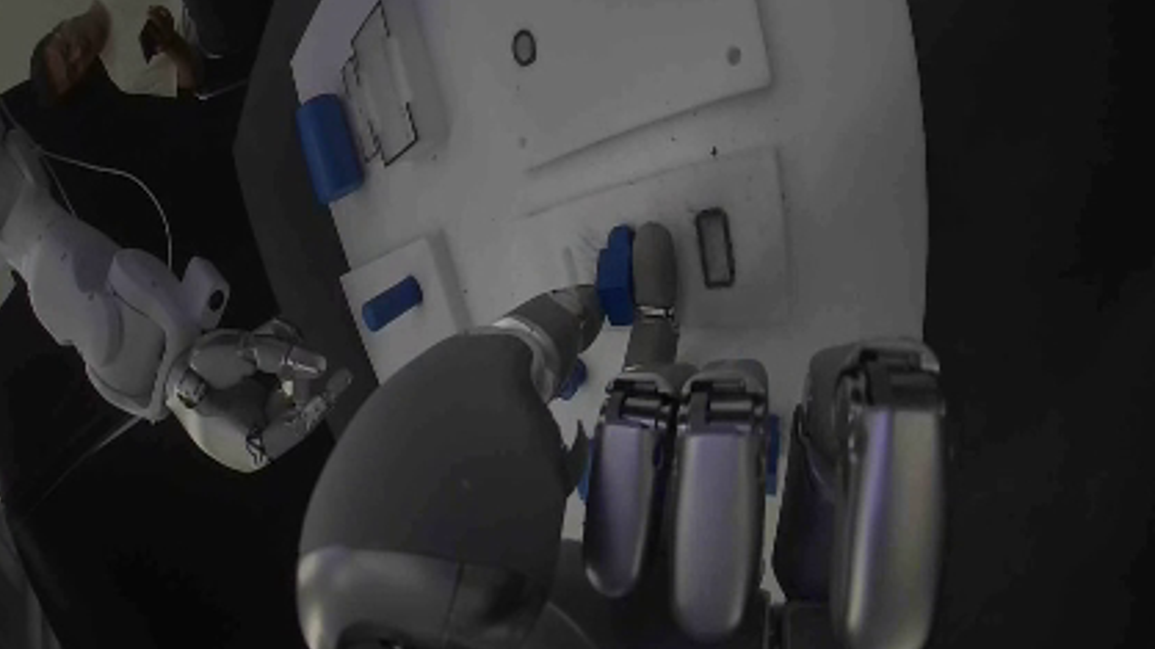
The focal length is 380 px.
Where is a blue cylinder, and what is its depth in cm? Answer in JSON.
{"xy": [324, 133], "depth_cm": 22.1}
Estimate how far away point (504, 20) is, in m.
0.141
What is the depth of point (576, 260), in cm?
16.7
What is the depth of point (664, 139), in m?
0.134
